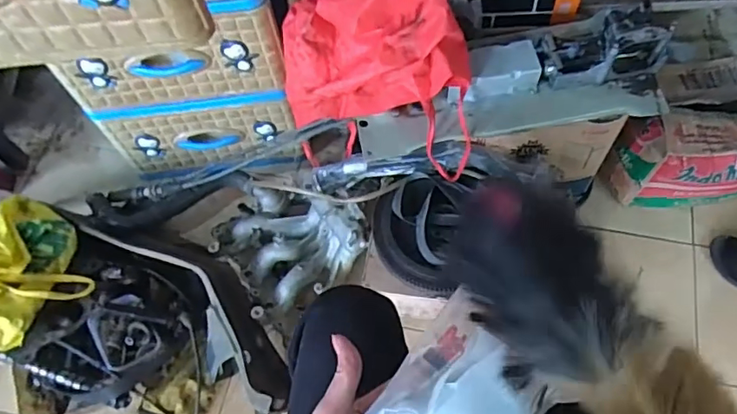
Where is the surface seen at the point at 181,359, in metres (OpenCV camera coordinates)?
(-0.334, 0.280, 1.012)

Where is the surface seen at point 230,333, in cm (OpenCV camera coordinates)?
(-23.9, 22.6, 97.7)

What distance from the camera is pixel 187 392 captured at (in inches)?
38.85

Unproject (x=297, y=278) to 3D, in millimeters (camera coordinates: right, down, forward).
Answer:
(-131, 138, 1051)

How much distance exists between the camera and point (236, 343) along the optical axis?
97.5 cm

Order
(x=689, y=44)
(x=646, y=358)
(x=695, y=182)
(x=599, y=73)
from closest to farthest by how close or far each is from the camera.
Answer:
(x=646, y=358) → (x=599, y=73) → (x=695, y=182) → (x=689, y=44)

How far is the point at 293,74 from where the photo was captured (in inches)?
38.58

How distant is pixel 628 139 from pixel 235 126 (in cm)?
79.3

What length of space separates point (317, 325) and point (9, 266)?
698 mm

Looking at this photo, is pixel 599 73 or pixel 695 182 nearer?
pixel 599 73

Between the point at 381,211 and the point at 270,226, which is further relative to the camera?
the point at 270,226

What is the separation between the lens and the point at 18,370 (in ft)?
3.304

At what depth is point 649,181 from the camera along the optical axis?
3.429 feet

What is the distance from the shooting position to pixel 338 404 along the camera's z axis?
0.381 metres

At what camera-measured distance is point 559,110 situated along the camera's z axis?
934 mm

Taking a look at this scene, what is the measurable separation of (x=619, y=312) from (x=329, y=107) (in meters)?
0.710

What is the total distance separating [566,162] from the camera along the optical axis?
1040mm

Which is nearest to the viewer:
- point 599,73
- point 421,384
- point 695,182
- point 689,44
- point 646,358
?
point 646,358

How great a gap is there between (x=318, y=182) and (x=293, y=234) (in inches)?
4.52

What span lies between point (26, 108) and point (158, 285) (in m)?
0.578

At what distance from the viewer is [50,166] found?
129.8 centimetres

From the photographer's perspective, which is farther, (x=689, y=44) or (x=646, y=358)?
(x=689, y=44)

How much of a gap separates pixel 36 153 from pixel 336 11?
2.806ft
